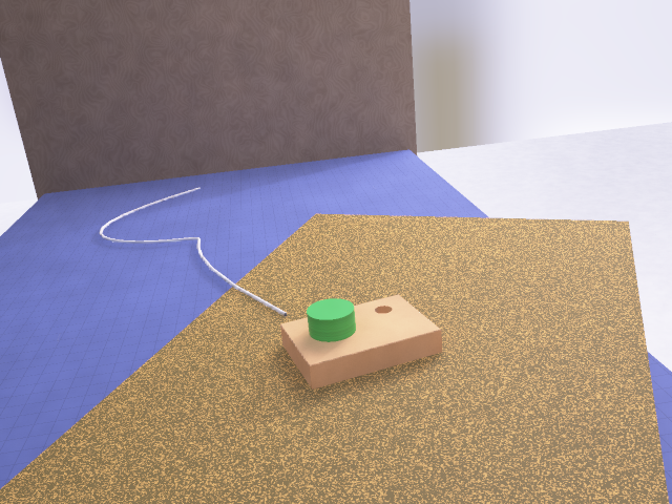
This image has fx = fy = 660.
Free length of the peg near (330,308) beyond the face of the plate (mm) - 16 millimeters
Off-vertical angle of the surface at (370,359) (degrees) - 0°
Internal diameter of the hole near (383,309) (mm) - 13 millimeters
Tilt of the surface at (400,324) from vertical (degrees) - 90°
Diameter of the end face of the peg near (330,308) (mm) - 32 millimeters
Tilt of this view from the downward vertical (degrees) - 69°
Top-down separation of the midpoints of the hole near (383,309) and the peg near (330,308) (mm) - 45 millimeters
